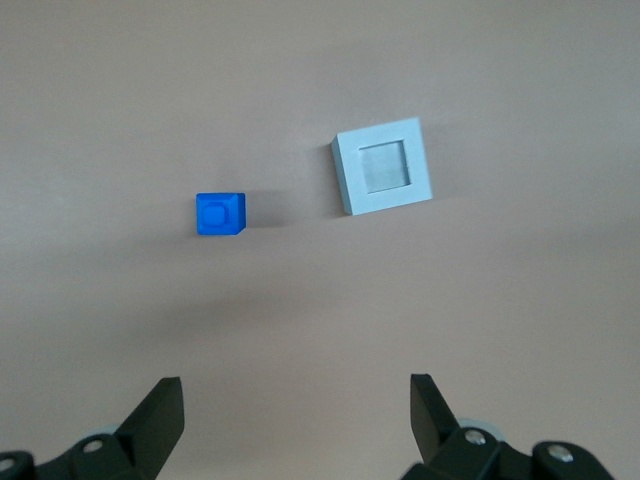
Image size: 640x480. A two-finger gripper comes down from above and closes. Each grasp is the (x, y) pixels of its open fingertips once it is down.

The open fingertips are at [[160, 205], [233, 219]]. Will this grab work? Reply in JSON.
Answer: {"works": false, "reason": "finger_hits_object"}

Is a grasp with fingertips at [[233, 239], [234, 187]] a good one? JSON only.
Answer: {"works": true}

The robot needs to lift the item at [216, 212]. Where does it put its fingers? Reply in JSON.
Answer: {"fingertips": [[192, 214], [251, 213]]}

